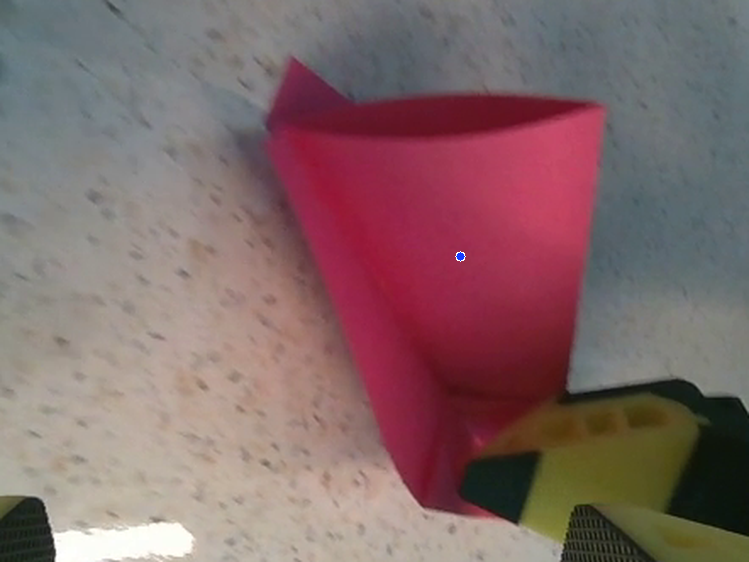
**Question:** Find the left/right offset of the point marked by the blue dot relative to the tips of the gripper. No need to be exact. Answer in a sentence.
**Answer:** Laterally, the point marked by the blue dot lies away from the gripper tips by 4 cm to the right.

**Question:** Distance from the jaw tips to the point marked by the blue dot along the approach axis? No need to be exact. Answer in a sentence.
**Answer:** To be level with the point marked by the blue dot, the gripper must still advance 8 cm.

